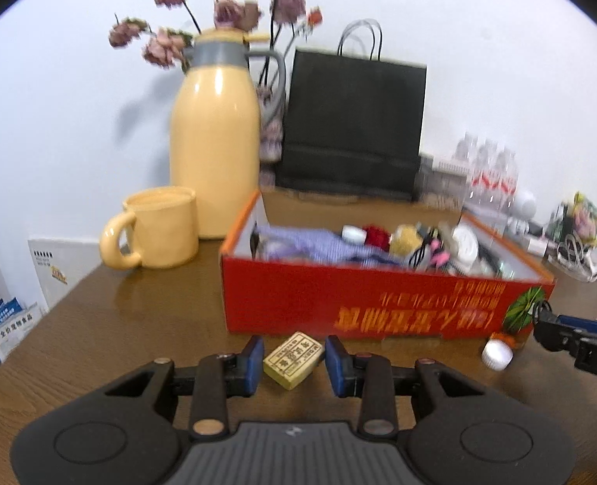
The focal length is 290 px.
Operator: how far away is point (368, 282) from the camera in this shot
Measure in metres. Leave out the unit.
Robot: 0.199
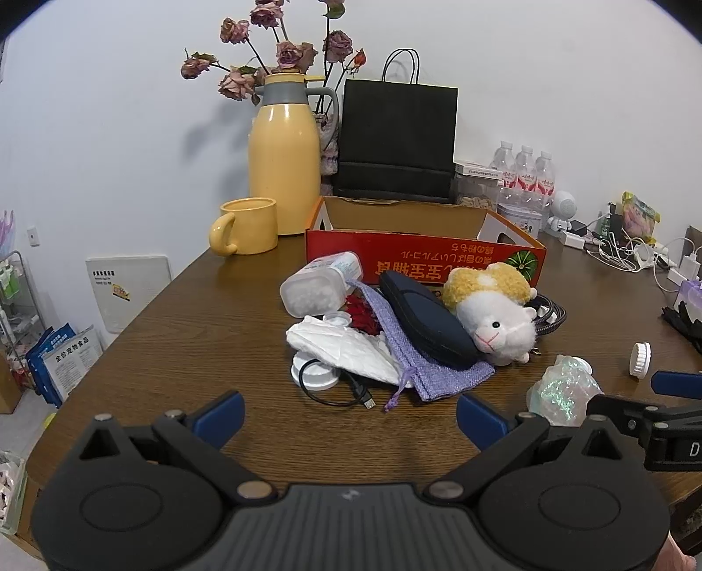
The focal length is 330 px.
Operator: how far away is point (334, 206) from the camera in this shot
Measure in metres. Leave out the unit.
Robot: 0.574
